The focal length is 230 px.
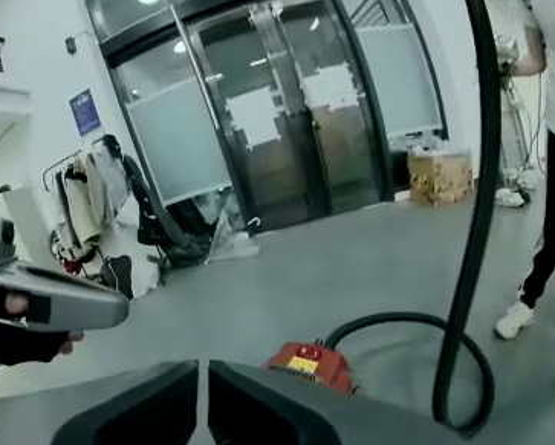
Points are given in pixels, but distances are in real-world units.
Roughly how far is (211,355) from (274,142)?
2.110m

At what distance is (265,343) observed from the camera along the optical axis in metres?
1.111

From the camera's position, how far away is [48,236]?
1.963 meters

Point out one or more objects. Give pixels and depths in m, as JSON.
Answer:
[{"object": "vacuum cleaner", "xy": [314, 364], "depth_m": 0.480}]

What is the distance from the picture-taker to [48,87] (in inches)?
62.48

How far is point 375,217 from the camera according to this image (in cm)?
242.9

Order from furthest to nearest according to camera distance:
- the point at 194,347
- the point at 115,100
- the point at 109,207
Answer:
the point at 115,100, the point at 109,207, the point at 194,347

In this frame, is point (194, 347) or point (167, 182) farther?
point (167, 182)

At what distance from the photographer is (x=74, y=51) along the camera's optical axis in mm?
1559

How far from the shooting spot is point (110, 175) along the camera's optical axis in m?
1.715

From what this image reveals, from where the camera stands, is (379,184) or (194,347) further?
(379,184)

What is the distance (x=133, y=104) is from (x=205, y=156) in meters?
1.044

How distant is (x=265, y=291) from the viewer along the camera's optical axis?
5.136ft

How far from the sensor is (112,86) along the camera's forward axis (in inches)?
77.73

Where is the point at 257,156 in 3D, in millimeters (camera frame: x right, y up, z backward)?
(-195, 708, -2483)

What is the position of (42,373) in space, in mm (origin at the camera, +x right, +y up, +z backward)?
(-1648, -1117, -888)

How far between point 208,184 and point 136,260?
3.800 feet

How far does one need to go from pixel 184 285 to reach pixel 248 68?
7.489 ft
